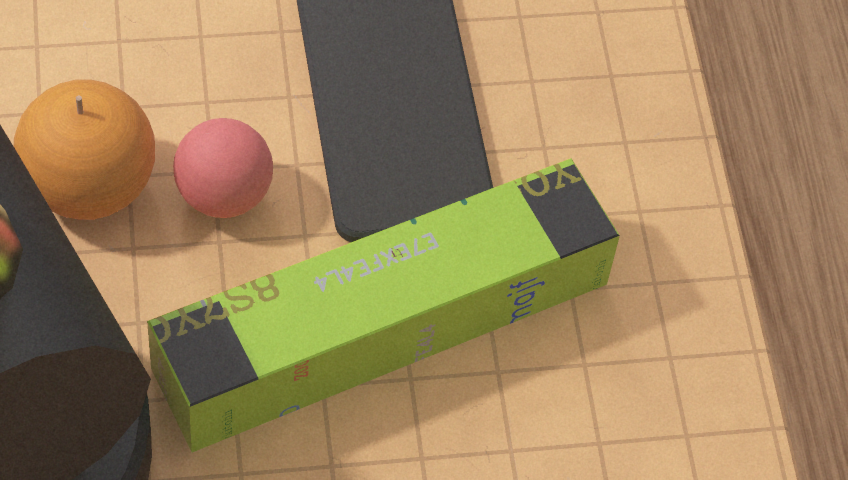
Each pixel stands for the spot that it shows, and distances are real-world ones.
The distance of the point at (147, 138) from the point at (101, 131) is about one inch.
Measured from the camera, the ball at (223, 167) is thirty-seven inches away.
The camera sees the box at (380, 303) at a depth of thirty-five inches.
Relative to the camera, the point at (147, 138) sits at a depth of thirty-seven inches.
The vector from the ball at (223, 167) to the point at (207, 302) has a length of three inches.
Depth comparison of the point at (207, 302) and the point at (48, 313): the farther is the point at (207, 302).
